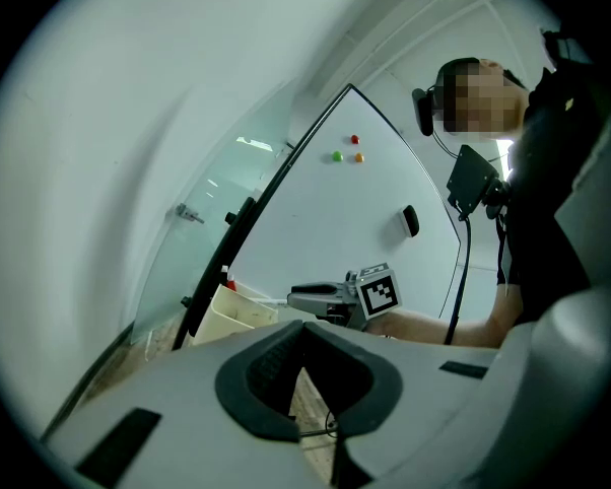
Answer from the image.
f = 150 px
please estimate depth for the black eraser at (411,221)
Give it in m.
0.465 meters
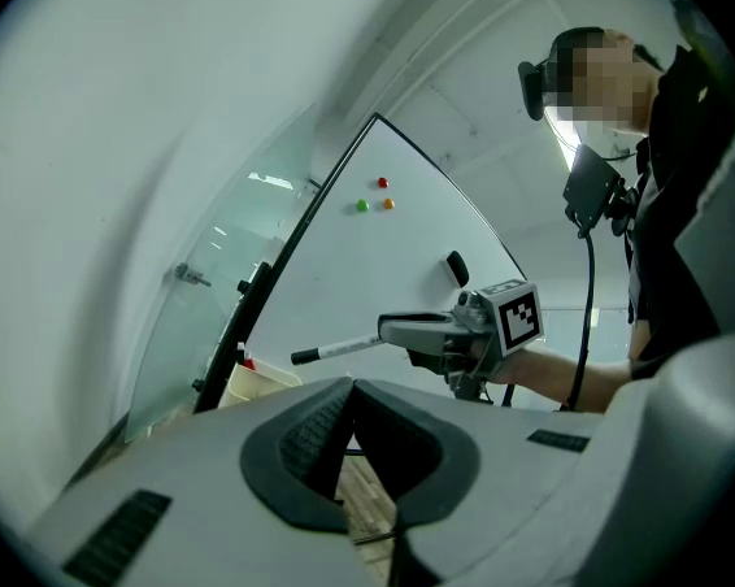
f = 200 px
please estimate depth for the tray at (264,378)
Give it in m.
0.273 meters
